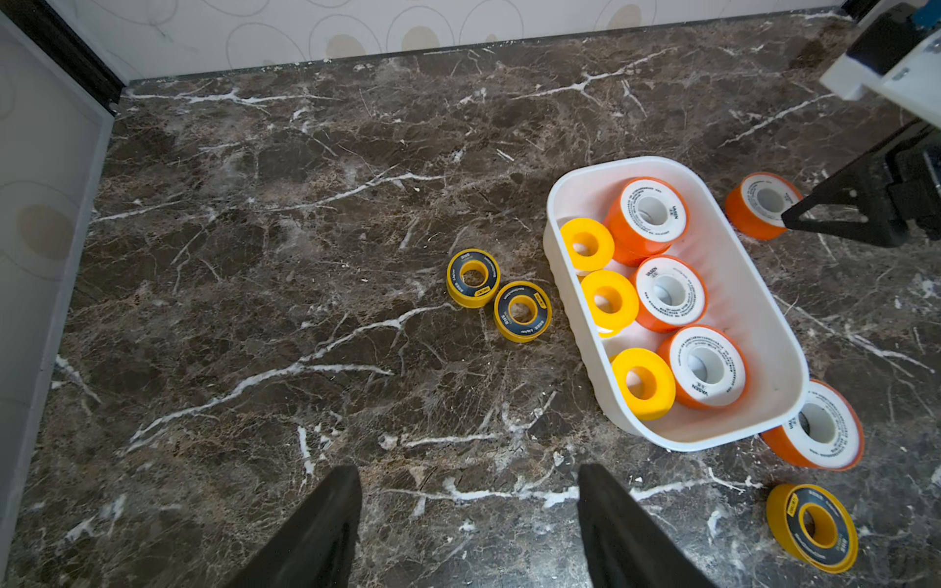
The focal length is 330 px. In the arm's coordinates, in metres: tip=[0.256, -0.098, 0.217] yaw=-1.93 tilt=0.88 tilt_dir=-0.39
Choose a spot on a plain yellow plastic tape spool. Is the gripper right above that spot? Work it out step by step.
Plain yellow plastic tape spool: pixel (642, 362)
Where the gripper would land: (458, 457)
Offset right in the image ≈ 0.164 m
Offset up in the image ≈ 0.073 m
Image right, in the arm's axes = (cos(yaw), sin(yaw)) = (cos(-1.93), sin(-1.93)) = (-0.352, -0.936)
Image up, in the arm's axes = (-sin(yaw), cos(yaw)) = (0.936, -0.352)
Move = offset right · image right + offset up · image up = 0.164 · (-0.352, -0.936) + 0.073 · (0.936, -0.352) = (0.011, -0.179) m
Goal = tip + move = (0.256, -0.098) + (0.011, -0.179) = (0.267, -0.277) m
Length of the move = √(0.011² + (-0.179)²) = 0.179 m
Lined up (within 0.02 m)? 0.179 ≥ 0.02, so no
